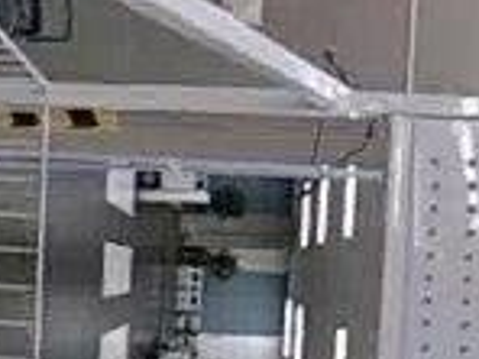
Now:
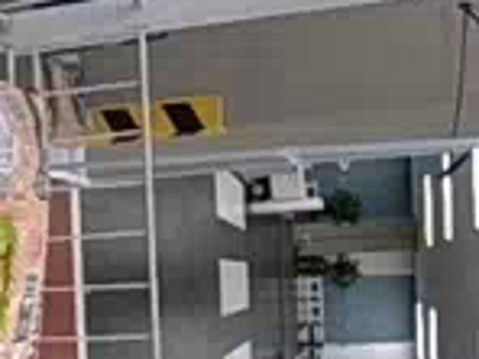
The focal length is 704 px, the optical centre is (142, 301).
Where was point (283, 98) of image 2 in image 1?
hidden
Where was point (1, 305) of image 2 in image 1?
out of view
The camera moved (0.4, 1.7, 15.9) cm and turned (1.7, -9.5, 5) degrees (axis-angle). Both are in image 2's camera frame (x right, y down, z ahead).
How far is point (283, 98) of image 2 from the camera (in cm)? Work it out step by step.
In image 1: hidden, so can't triangulate
Estimated depth ≈ 195.6 cm
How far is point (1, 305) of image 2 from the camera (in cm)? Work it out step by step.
In image 1: out of view, so can't triangulate
Estimated depth ≈ 29.1 cm
